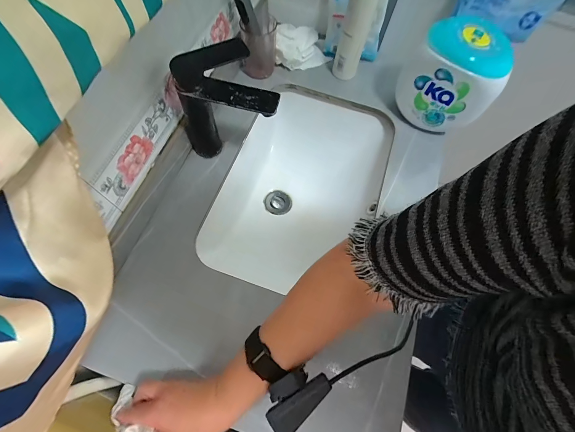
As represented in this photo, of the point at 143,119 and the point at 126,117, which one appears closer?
the point at 143,119

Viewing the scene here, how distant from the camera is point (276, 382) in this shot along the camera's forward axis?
0.938ft

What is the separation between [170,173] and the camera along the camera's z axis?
502 millimetres

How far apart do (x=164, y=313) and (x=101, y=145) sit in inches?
12.93

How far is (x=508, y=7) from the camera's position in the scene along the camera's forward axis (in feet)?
2.043

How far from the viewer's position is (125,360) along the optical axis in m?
0.403

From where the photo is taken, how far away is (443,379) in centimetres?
44.3

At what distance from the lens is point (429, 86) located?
0.495m

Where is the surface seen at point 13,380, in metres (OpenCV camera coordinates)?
(-0.122, 0.074, 0.126)

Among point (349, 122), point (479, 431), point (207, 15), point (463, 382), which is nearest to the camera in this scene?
point (479, 431)

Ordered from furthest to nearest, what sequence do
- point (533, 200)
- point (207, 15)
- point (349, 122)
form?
point (349, 122)
point (207, 15)
point (533, 200)

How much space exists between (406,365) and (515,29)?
0.784 metres

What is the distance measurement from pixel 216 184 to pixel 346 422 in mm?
437

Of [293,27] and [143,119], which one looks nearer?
[143,119]

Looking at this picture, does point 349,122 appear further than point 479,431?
Yes

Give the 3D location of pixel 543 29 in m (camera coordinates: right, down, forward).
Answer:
(0.575, -0.418, 0.634)

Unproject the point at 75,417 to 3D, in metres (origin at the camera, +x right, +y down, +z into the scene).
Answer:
(-0.249, 0.237, 0.331)

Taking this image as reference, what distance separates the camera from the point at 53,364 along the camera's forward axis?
0.491ft

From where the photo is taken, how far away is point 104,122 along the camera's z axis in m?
0.494

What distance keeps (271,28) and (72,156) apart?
1.671ft

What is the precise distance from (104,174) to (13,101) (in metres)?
0.265

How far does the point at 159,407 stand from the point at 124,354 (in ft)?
0.466

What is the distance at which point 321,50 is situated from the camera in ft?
2.129
